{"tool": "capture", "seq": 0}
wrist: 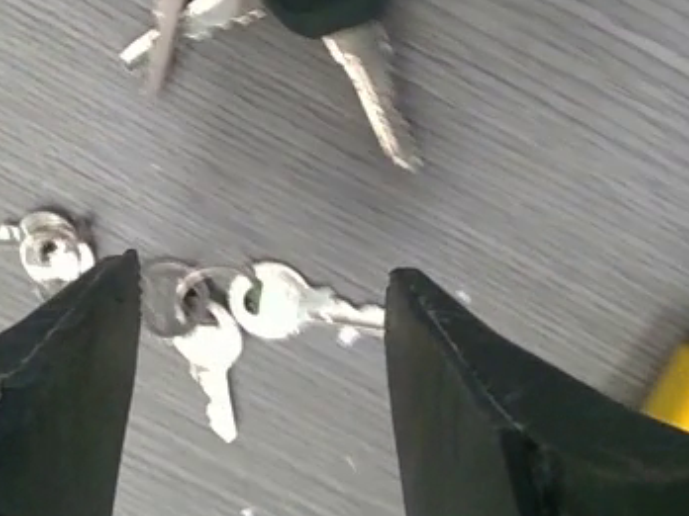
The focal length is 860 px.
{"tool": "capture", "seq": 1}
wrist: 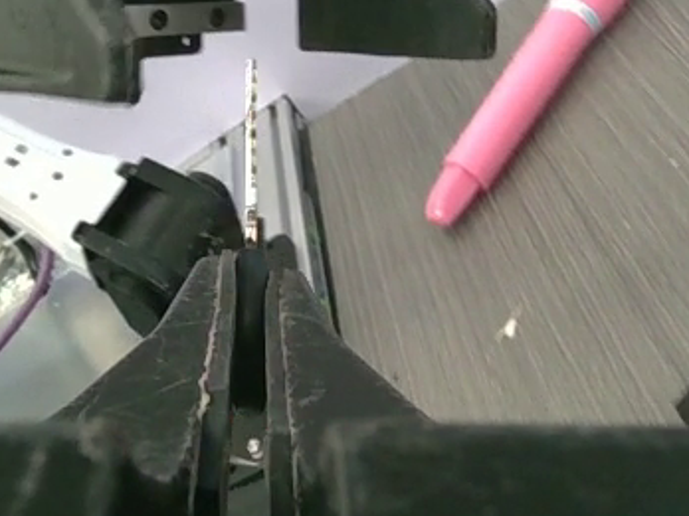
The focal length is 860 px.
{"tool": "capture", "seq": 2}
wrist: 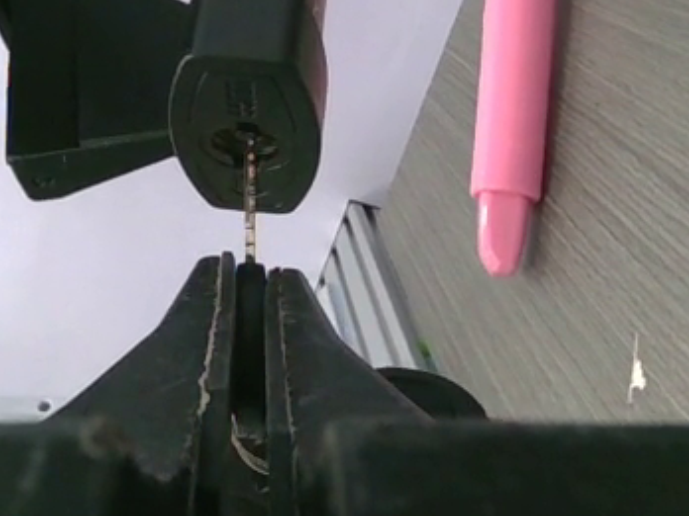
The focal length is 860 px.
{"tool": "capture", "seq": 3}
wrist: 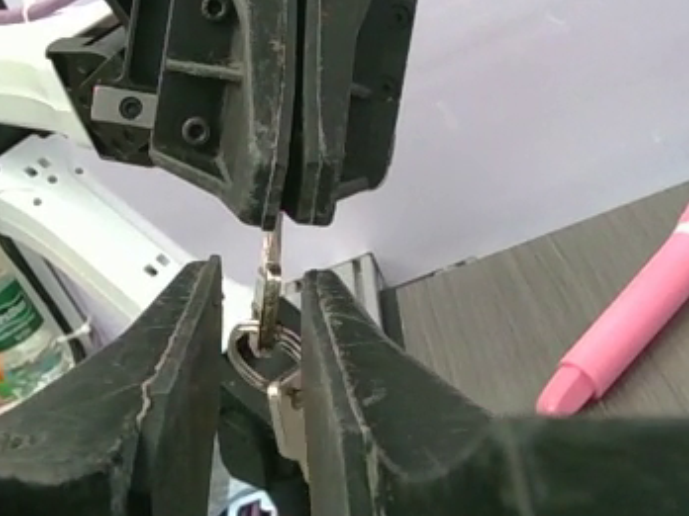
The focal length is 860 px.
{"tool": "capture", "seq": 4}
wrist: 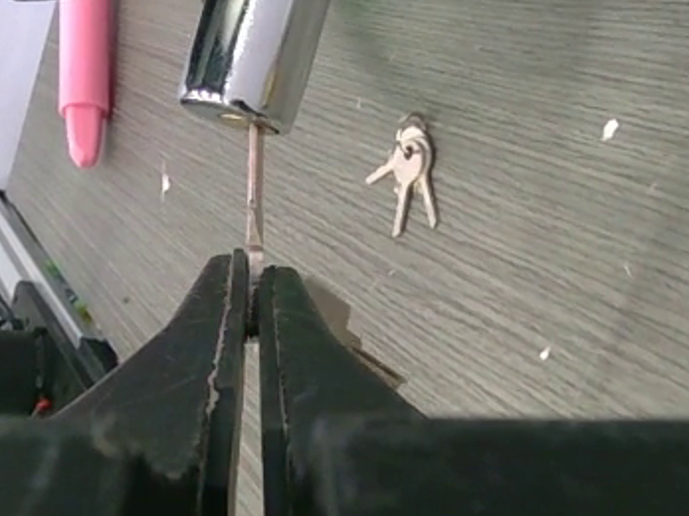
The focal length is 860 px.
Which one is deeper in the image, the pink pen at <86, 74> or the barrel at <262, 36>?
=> the pink pen
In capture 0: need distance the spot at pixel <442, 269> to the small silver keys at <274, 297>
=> 40 millimeters
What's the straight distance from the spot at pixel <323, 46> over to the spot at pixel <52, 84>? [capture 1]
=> 103 millimeters
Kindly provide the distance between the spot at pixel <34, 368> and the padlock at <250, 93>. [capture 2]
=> 647 millimeters
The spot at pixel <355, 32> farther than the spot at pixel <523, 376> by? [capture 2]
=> 255 millimeters
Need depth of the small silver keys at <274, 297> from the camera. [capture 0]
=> 207 millimeters
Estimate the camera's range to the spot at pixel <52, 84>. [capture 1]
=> 157 millimeters
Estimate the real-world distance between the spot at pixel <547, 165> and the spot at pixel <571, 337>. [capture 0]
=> 43 millimeters
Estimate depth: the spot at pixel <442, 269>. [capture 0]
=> 202 millimeters
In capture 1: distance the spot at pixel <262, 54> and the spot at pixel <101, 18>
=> 656 millimeters
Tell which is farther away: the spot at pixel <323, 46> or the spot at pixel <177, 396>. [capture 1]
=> the spot at pixel <323, 46>
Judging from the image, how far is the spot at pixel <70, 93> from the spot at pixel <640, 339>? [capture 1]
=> 336 millimeters
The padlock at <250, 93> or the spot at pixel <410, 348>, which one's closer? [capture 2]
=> the padlock at <250, 93>
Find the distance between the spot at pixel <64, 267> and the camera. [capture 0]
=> 203 millimeters
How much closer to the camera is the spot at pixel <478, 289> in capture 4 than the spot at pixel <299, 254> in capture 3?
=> 583 millimeters
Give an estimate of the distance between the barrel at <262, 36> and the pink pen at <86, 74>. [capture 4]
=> 417 millimeters
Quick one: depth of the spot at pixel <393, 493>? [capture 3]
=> 49 millimeters
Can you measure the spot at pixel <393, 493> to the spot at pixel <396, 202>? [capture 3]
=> 767 millimeters
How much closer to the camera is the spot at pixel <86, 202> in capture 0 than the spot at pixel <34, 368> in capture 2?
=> 533 millimeters
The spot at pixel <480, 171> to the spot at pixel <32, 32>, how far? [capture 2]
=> 239 millimeters
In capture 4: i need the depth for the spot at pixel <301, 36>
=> 148 millimeters
